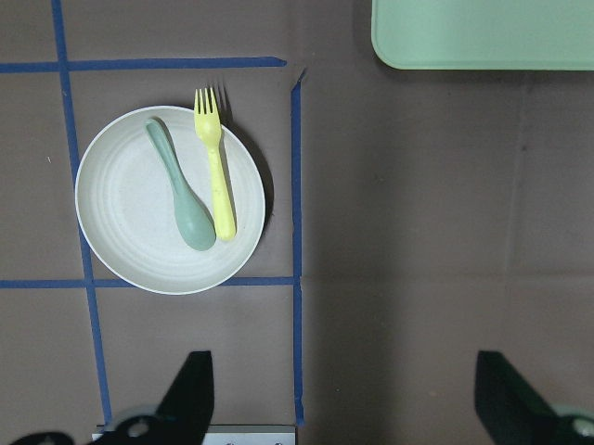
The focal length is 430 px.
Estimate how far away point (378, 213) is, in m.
0.487
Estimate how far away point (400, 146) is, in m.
0.470
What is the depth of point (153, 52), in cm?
44.9
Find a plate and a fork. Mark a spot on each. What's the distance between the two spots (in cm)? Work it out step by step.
Plate: at (122, 190), depth ≈ 47.9 cm
Fork: at (207, 122), depth ≈ 43.2 cm
Difference in the image plane ≈ 12.2 cm
Depth difference = 47.9 - 43.2 = 4.7 cm
Total distance = √(difference in the image plane² + depth difference²) = √(12.2² + 4.7²) = 13.1 cm
